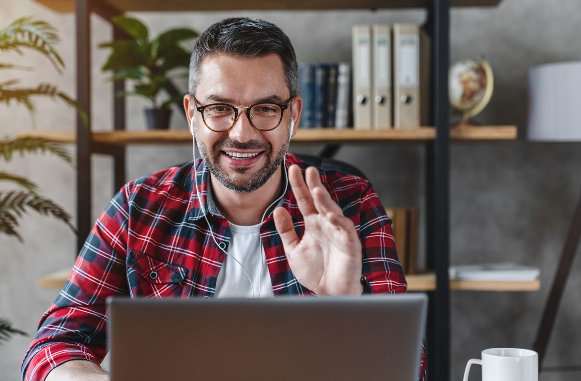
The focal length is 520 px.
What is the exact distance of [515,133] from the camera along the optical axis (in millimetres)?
1707

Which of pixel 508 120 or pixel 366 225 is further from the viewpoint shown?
pixel 508 120

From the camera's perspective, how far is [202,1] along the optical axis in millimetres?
1880

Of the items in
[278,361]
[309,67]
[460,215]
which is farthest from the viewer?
[460,215]

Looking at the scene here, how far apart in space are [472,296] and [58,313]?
5.35ft

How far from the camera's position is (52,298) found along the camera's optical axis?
213cm

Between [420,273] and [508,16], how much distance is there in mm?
1111

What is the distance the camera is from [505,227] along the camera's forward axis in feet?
6.90

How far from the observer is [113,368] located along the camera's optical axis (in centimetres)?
59

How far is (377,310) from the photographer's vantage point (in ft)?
1.91

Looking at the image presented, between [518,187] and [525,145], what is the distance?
0.57 feet

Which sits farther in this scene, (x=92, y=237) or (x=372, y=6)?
(x=372, y=6)

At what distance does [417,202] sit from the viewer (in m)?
2.12

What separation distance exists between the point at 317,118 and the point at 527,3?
41.4 inches

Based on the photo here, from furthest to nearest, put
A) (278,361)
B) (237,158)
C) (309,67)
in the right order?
(309,67), (237,158), (278,361)

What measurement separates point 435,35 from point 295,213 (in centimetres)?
82

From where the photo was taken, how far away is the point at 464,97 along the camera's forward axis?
5.73ft

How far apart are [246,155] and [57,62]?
1365mm

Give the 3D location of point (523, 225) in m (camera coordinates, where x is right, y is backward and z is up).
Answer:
(0.95, -2.10, -0.14)

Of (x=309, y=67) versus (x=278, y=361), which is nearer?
(x=278, y=361)

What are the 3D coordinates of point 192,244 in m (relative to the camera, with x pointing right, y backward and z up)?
(-0.22, -1.19, -0.12)

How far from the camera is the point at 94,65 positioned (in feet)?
6.93

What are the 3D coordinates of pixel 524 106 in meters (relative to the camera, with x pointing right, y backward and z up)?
(0.95, -2.09, 0.34)
